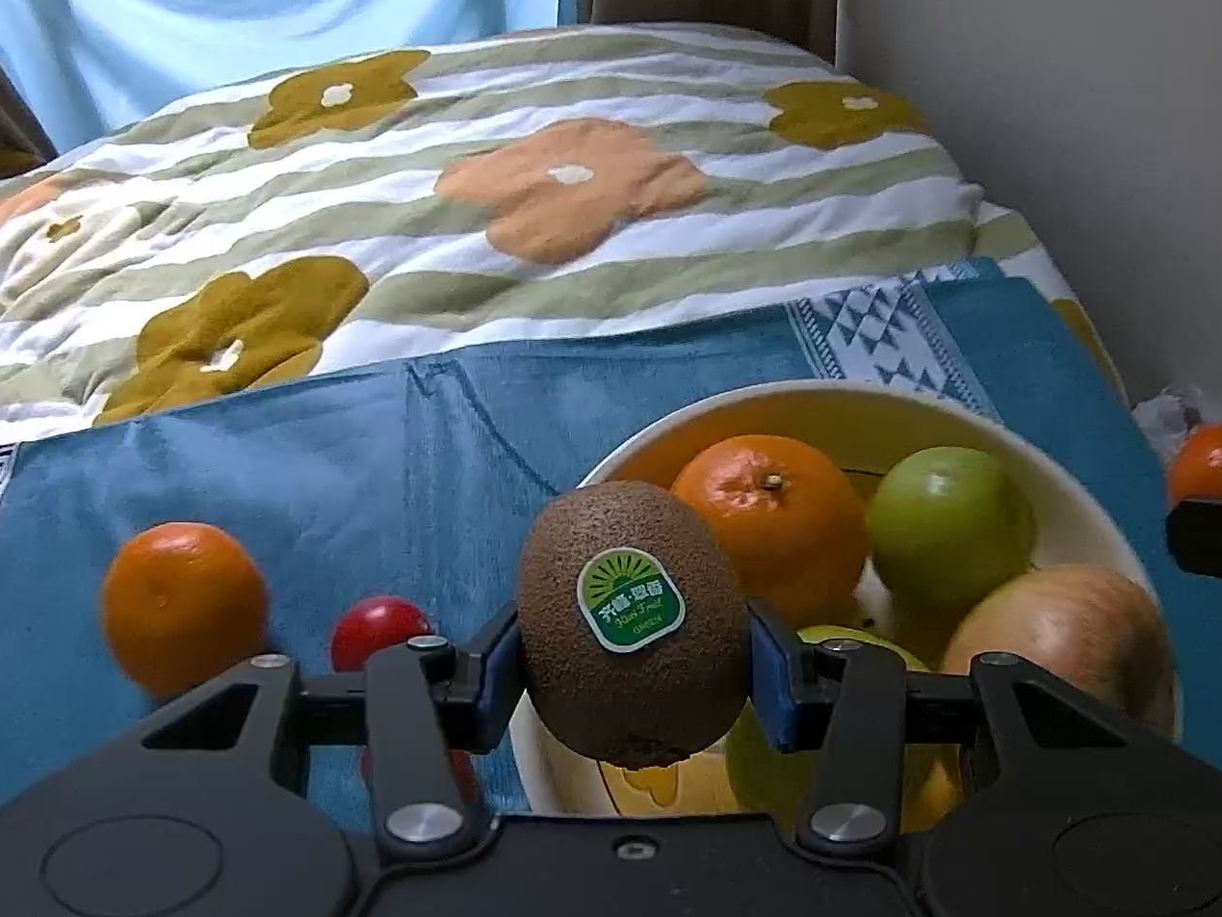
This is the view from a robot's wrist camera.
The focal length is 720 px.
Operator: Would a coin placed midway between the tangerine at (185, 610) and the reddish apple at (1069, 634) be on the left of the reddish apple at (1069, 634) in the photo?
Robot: Yes.
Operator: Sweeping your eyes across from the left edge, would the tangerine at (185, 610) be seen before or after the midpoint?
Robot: Before.
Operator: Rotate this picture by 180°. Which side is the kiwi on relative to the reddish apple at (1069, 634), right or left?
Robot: Right.
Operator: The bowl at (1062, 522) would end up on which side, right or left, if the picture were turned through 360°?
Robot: Right.
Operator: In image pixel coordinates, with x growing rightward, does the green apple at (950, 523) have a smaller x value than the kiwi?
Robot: No.
